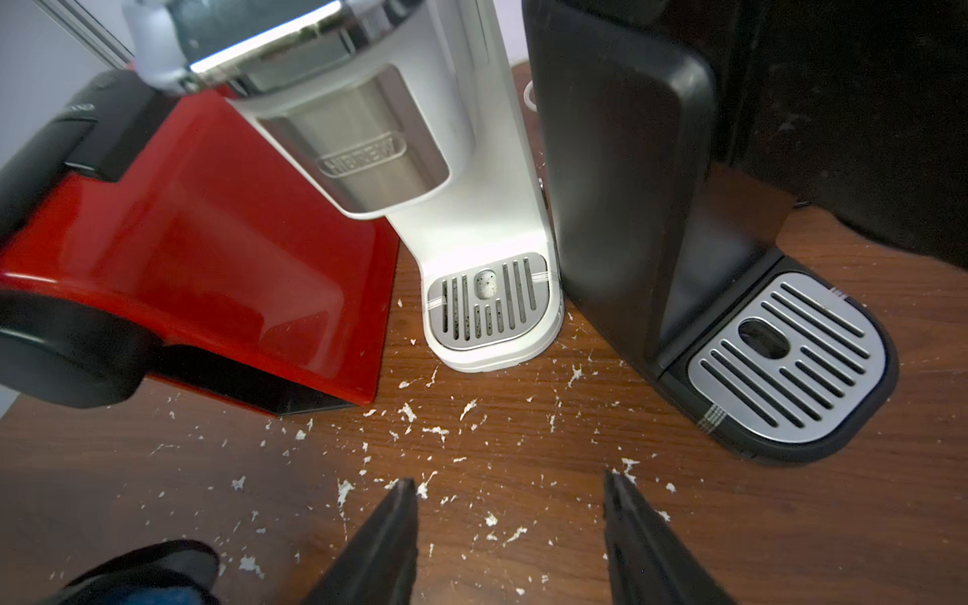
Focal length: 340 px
How much reach is still needed along the approach axis to get level with the black coffee machine near (818, 95)?
Approx. 2.0 centimetres.
What forward distance along the tool axis separates the fingertips from the white coffee machine near (374, 86)?
Approx. 5.7 centimetres.
Tell me whether the red machine near (193, 271) is above or below the gripper axis in the wrist view, and how far.
Up by 2.2 centimetres.
fingertips to the red machine near (193, 271), forward component along the gripper's pointing direction only?
Approx. 10.5 centimetres.
After going 30 centimetres forward, am I still short of the drip tray near (485, 303)?
No.
For the fingers to point straight at the white coffee machine near (374, 86), how much horizontal and vertical travel is needed?
Left by 3.8 centimetres and up by 9.7 centimetres.
which direction should the robot hand go, and how much, to face the black coffee machine near (818, 95) straight on
Right by 6.7 centimetres and up by 9.3 centimetres.
